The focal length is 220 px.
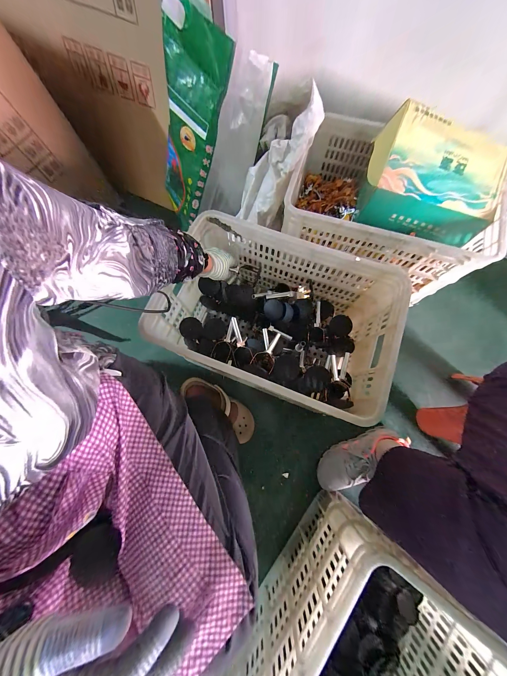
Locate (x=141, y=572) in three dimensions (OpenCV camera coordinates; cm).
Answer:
(-15.1, 31.6, 29.0)

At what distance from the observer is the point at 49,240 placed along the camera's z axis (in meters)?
0.17

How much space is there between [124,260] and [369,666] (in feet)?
3.37

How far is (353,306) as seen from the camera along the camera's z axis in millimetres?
691

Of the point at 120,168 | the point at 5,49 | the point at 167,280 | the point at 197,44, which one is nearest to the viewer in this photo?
the point at 167,280

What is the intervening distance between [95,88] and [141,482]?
4.033 feet

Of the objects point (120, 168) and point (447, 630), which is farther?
point (120, 168)

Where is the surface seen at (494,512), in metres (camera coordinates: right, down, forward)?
(0.411, 0.298, 0.368)

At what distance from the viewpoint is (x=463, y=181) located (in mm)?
560

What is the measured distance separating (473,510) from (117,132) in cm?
152.9

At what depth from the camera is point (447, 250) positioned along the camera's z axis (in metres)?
0.54

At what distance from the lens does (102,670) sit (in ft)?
0.54

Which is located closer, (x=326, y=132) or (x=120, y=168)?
(x=326, y=132)

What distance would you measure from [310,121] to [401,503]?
0.87 metres

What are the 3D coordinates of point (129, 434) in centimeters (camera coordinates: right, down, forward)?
(-18.4, 14.4, 32.0)

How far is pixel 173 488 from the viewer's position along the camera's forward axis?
0.32m

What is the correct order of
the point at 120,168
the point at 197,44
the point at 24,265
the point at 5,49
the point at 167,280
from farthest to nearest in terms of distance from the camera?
the point at 120,168, the point at 5,49, the point at 197,44, the point at 167,280, the point at 24,265

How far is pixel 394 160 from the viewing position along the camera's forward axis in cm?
54.4

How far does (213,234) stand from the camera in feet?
2.05

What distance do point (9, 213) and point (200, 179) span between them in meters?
0.59

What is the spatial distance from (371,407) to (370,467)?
0.26 meters

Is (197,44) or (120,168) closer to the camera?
(197,44)

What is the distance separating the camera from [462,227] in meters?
0.60
